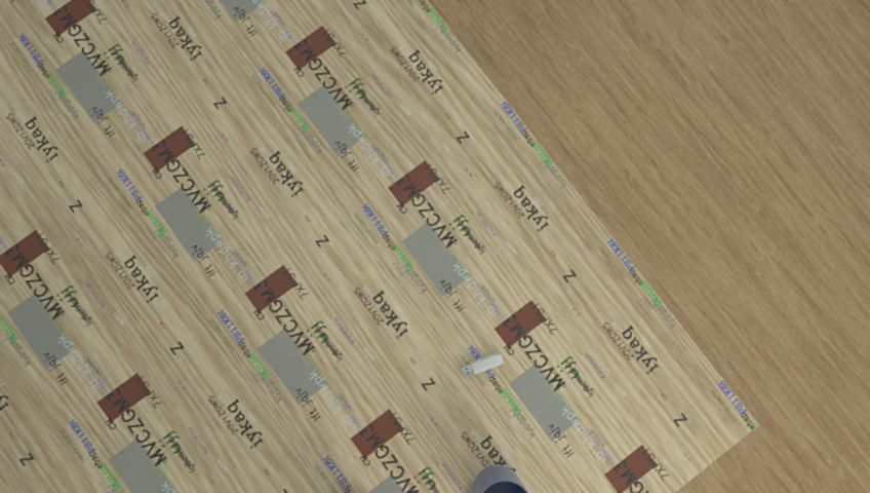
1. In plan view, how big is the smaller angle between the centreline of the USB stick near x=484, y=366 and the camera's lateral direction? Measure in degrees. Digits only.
20
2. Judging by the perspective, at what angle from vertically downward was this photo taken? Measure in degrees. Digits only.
6
